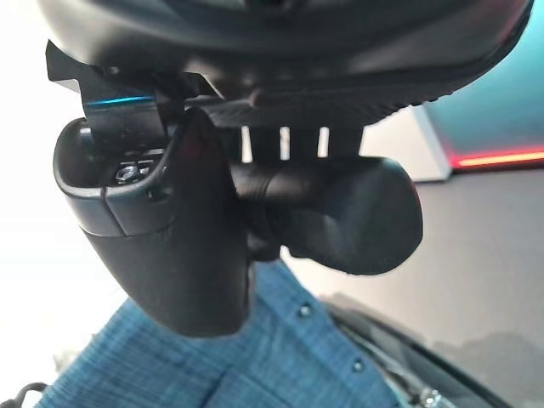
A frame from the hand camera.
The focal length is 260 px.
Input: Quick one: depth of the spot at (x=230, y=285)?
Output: Approximately 3.5 inches.
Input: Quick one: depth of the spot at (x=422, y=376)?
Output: Approximately 9.4 inches.
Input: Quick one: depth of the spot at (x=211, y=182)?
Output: Approximately 3.0 inches.
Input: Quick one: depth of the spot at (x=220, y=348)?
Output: Approximately 6.8 inches.
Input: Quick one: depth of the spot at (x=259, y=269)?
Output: Approximately 7.8 inches.
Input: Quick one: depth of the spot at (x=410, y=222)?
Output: Approximately 3.4 inches.
